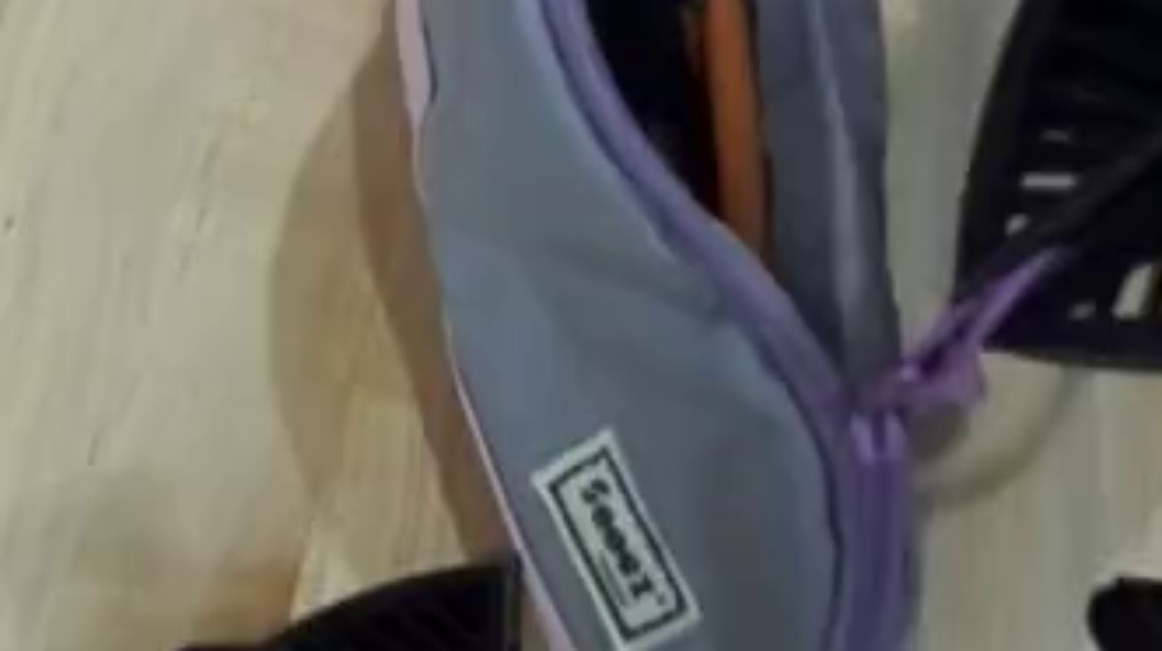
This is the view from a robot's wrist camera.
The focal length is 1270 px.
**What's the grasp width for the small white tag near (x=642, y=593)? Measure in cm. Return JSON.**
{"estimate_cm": 1.7}

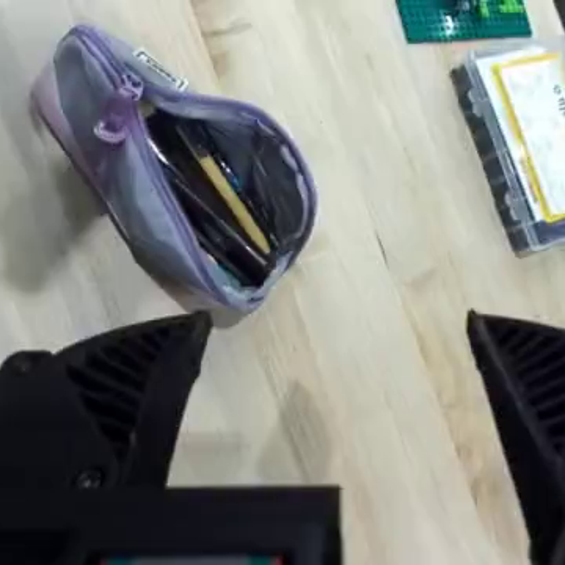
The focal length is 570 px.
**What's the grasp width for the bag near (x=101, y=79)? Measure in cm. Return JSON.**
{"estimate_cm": 11.2}

